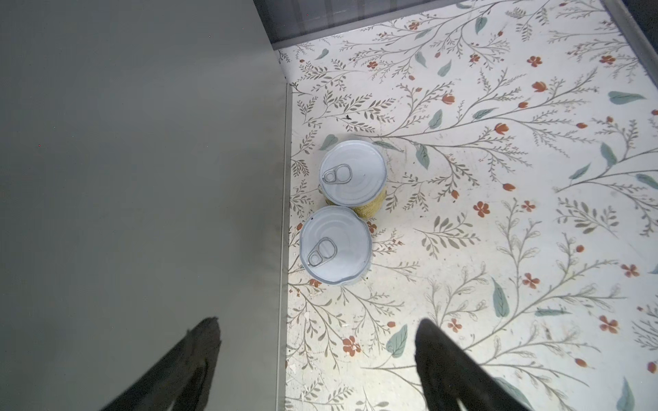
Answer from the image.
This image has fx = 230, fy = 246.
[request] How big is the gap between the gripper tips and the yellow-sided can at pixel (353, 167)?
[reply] 0.186 metres
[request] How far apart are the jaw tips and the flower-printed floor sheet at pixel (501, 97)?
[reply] 0.367 metres
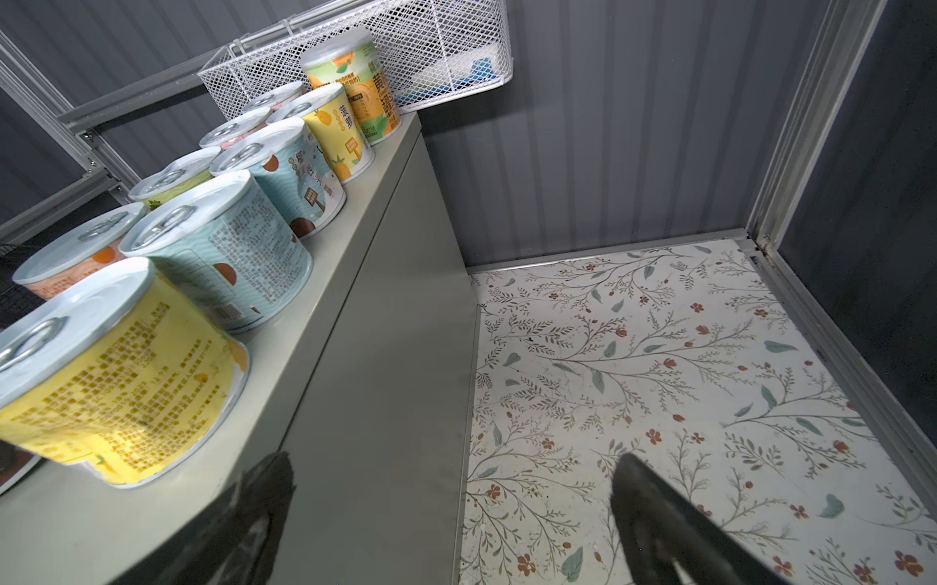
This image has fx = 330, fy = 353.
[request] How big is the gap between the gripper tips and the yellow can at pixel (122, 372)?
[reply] 0.125 metres
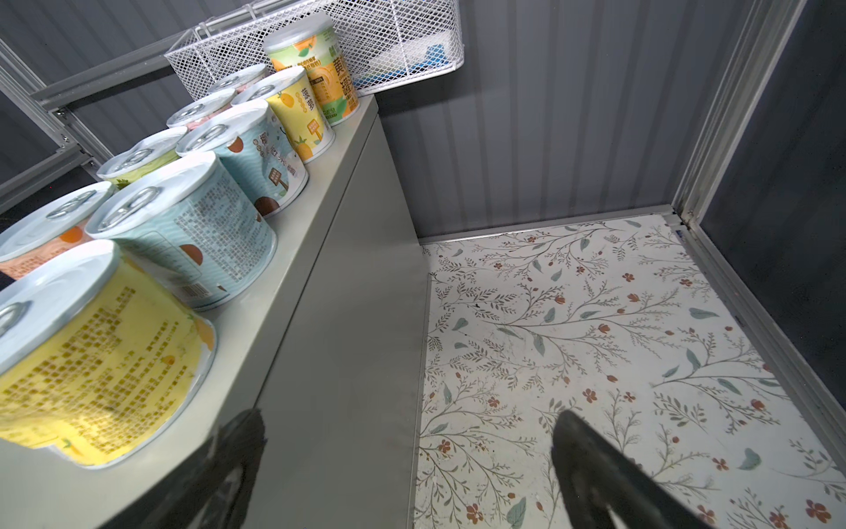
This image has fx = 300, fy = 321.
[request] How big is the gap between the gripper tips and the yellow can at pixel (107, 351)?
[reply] 0.117 metres
